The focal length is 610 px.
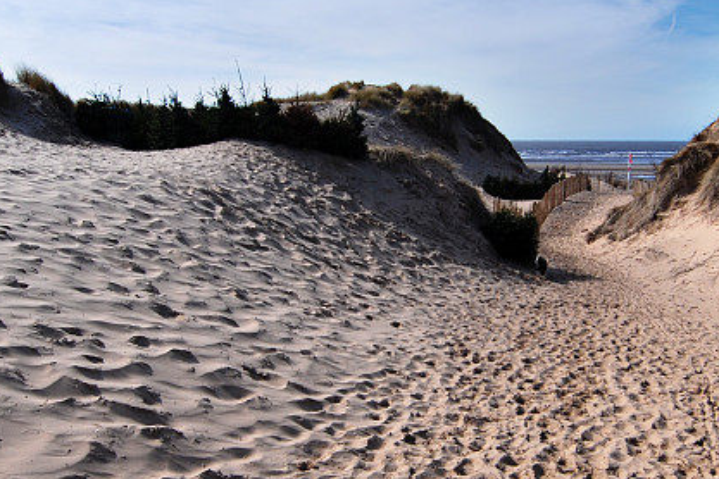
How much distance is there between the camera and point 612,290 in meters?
11.3

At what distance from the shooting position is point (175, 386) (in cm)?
451

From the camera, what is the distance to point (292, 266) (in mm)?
8592

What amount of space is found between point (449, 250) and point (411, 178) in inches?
121

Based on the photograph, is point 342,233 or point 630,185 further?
point 630,185

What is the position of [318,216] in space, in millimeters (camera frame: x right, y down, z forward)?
(-661, -389, 11100)

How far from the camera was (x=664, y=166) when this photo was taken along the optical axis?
1593 centimetres

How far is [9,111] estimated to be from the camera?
16.3 m

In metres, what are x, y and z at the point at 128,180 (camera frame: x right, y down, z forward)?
(-3.21, -0.82, 9.44)

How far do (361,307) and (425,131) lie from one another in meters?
25.3

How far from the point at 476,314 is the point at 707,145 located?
34.1 ft

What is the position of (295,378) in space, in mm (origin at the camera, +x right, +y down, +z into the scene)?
(-515, 1198, 5287)

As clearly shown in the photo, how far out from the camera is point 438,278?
1036cm

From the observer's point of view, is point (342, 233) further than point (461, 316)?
Yes

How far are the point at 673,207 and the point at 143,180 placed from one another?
12508 mm

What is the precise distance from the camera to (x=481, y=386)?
18.4 ft

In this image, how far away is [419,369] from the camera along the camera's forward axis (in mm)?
5997

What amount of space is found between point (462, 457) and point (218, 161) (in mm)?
8936

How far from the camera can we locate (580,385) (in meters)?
5.71

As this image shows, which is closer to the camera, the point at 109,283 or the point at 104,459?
the point at 104,459

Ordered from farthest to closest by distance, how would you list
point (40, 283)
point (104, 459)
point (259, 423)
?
point (40, 283) → point (259, 423) → point (104, 459)

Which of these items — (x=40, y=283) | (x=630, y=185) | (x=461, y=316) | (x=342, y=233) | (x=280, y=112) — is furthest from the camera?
(x=630, y=185)

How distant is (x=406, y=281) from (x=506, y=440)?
531 centimetres
